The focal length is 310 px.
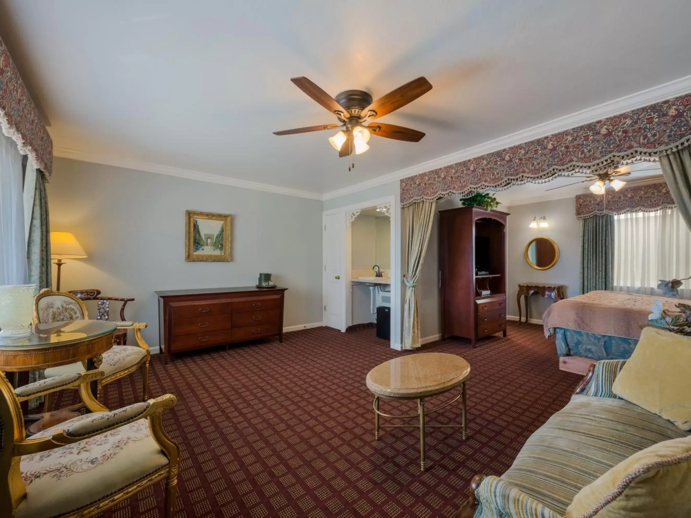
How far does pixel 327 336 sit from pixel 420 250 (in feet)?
6.73

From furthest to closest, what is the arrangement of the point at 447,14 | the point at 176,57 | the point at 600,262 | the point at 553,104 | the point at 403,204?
the point at 600,262, the point at 403,204, the point at 553,104, the point at 176,57, the point at 447,14

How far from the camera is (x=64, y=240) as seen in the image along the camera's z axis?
3.09m

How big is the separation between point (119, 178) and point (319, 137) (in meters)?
2.72

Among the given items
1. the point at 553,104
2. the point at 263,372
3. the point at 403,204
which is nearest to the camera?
the point at 553,104

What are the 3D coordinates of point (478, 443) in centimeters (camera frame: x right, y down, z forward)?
(91, 126, 213)

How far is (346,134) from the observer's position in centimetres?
234

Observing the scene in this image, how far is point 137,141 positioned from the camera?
10.6 ft

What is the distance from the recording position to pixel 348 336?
16.5 feet

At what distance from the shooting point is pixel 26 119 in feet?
7.09

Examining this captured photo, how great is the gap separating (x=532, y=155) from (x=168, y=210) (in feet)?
14.5

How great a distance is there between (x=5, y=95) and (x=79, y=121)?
1175mm

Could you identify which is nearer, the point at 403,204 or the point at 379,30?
the point at 379,30

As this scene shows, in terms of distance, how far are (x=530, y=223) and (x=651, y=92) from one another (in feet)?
14.2

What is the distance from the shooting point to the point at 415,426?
2285mm

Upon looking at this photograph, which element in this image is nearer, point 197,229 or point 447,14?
point 447,14

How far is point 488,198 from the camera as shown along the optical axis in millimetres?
4829

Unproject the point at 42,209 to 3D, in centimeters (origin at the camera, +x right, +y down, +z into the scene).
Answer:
(-283, -46, 283)

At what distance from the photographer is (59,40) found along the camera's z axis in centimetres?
175

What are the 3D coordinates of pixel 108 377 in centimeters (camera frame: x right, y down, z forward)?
(-171, 85, 219)

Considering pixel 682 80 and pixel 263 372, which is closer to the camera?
pixel 682 80

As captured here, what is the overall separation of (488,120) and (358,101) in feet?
4.23

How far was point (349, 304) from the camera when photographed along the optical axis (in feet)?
17.8
